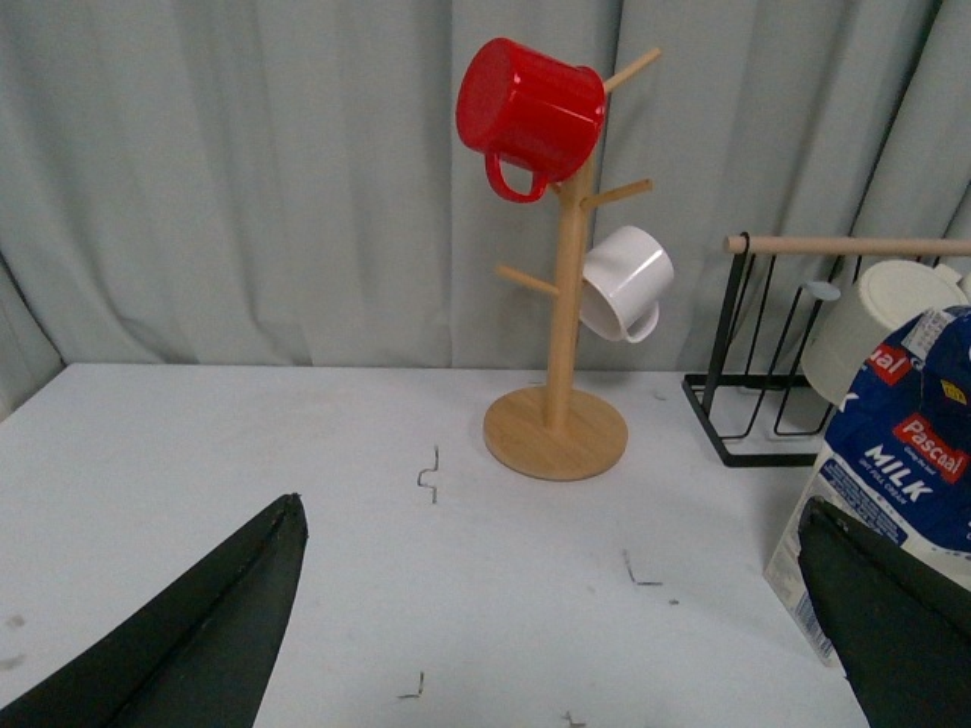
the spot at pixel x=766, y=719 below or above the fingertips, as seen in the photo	Below.
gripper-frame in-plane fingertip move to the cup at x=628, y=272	0.10 meters to the right; 0.10 meters down.
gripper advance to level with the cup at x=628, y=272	0.36 meters.
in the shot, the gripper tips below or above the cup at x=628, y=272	Below.
